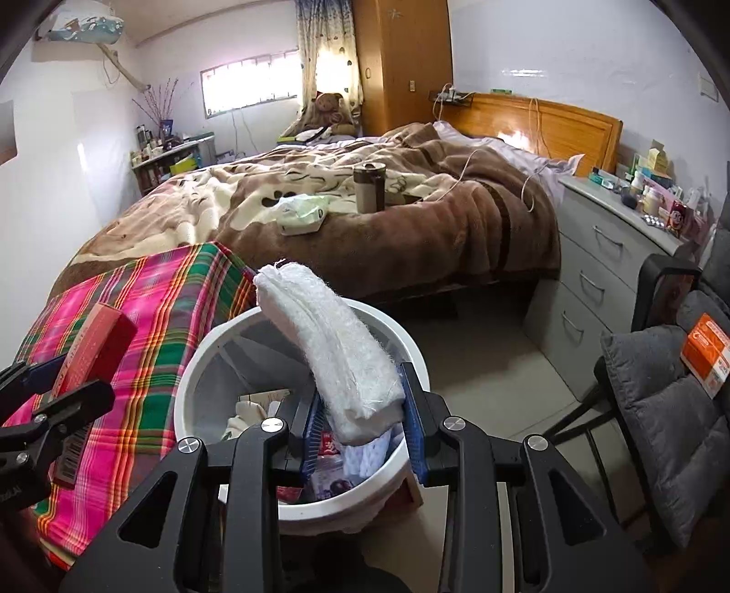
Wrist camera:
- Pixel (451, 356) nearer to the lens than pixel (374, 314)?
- no
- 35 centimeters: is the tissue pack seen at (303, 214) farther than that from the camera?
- yes
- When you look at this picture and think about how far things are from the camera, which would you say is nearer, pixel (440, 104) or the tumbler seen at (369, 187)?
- the tumbler seen at (369, 187)
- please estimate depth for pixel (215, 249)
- 47.7 centimeters
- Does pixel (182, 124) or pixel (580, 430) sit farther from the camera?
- pixel (182, 124)
